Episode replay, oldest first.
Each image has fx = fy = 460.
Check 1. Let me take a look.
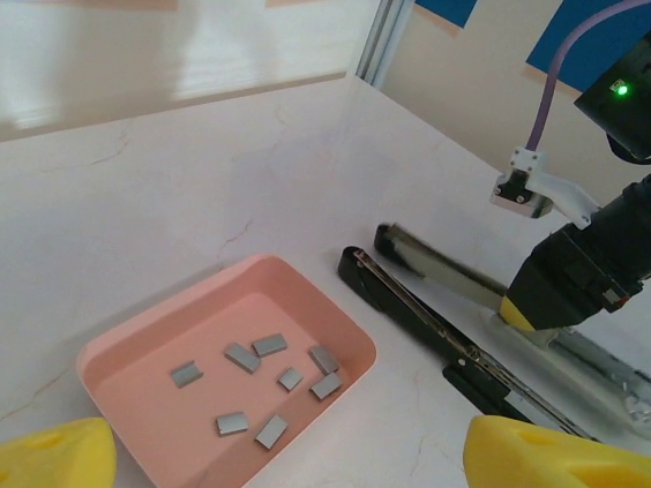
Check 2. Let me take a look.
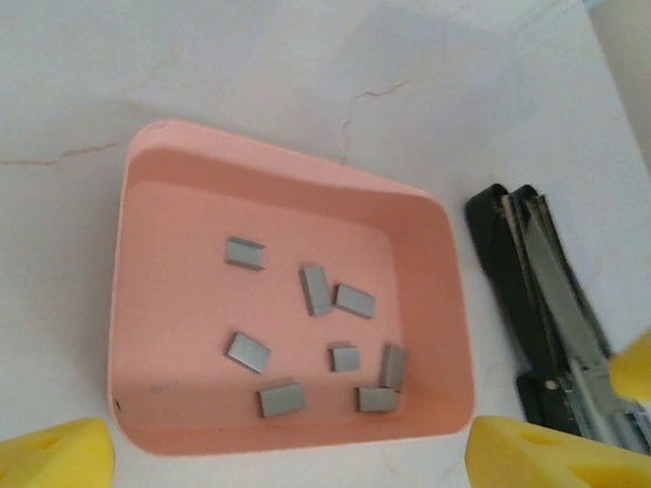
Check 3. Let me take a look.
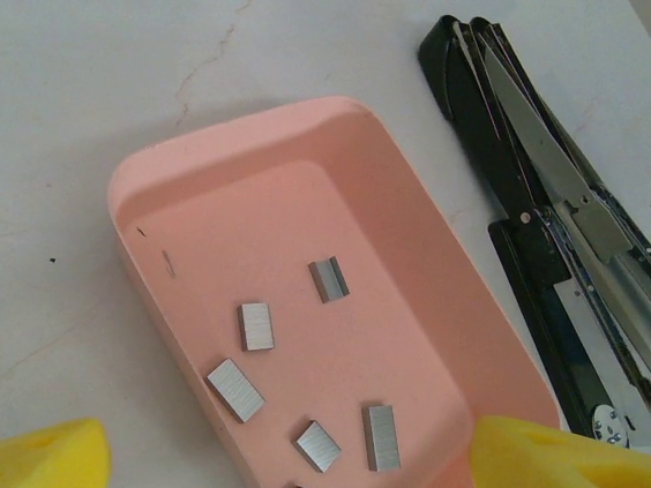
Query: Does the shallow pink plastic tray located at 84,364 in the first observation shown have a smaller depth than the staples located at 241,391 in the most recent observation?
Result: Nope.
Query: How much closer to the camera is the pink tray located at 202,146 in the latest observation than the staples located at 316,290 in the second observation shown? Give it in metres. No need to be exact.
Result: 0.07
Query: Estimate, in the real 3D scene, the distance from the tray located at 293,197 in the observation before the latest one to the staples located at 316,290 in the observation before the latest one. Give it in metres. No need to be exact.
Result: 0.05
